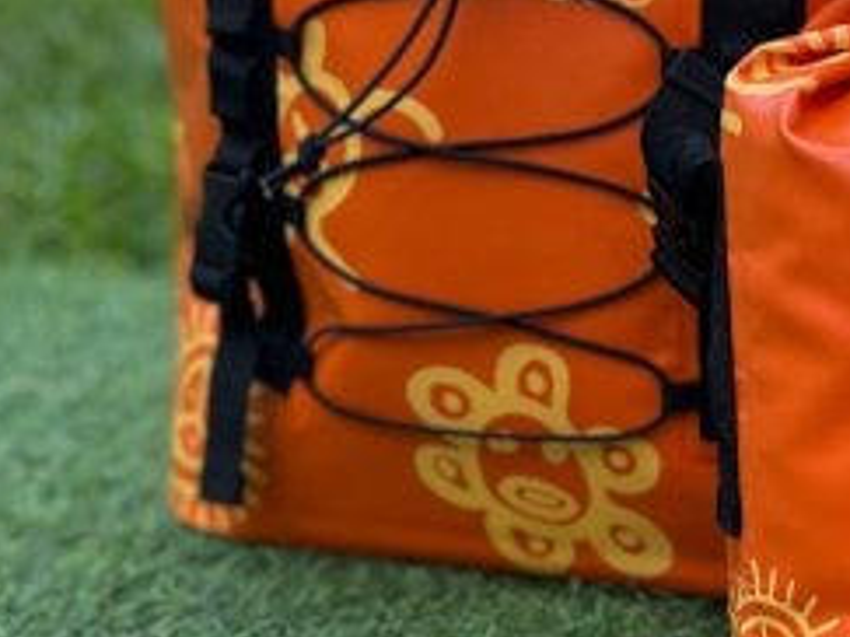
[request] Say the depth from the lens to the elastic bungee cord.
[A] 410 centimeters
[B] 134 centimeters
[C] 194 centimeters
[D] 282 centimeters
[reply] B
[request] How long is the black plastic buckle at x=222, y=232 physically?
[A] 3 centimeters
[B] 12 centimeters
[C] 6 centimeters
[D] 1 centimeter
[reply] C
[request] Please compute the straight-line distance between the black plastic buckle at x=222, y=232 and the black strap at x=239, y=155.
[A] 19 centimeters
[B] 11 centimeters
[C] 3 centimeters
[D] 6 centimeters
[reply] C
